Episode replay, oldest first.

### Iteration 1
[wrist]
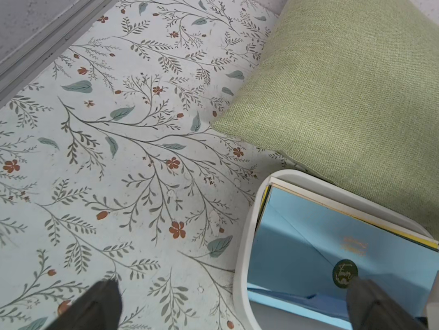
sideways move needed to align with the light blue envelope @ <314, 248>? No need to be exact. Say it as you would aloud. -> Seventy-three millimetres to the right

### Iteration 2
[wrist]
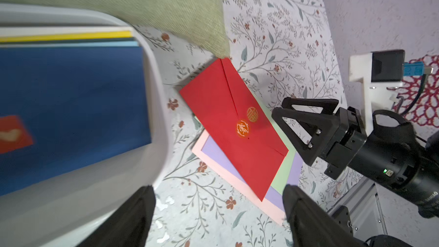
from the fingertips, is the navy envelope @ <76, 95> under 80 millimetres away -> No

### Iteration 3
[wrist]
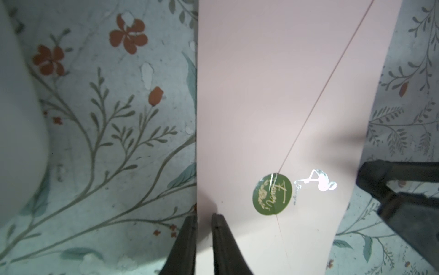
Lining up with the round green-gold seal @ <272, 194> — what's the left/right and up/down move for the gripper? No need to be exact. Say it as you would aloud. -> Forty millimetres to the right, twelve millimetres up
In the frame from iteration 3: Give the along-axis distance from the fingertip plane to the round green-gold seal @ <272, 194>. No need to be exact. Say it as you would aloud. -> Ten millimetres
